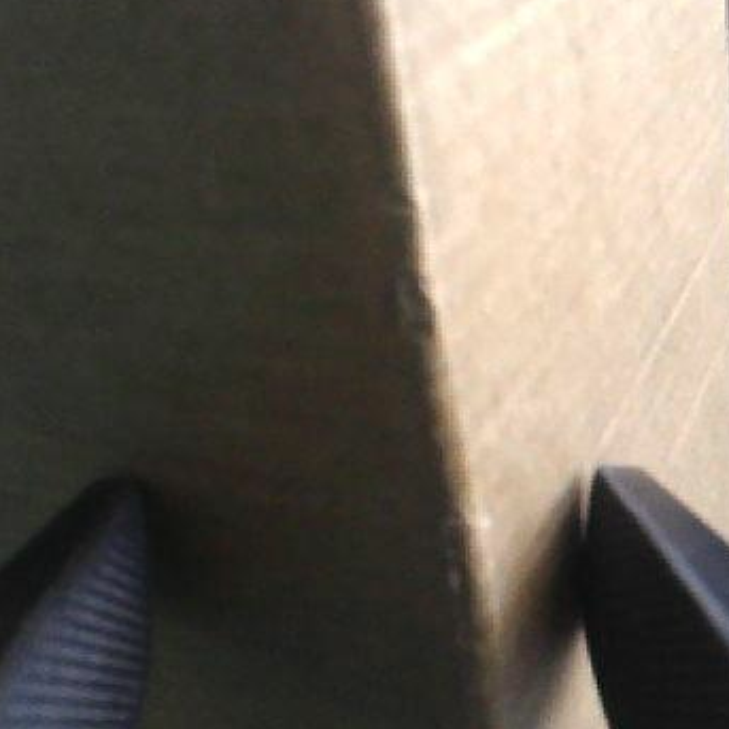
Should the arm shift up or down, in the image from its camera, to be aimed at the cardboard box at pixel 266,166?
(A) up
(B) down
Answer: A
